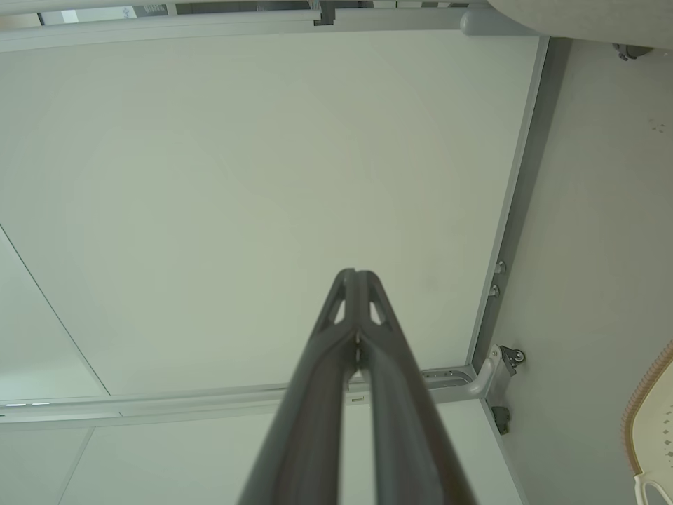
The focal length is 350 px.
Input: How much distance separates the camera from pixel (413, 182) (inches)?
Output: 30.7 in.
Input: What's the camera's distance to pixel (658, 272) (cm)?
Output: 51.0 cm.
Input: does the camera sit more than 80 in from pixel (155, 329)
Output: No.
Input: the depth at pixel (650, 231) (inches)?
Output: 20.3 in.
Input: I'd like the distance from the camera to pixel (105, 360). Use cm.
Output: 103.8 cm.
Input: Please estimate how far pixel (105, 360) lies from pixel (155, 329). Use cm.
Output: 22.2 cm.
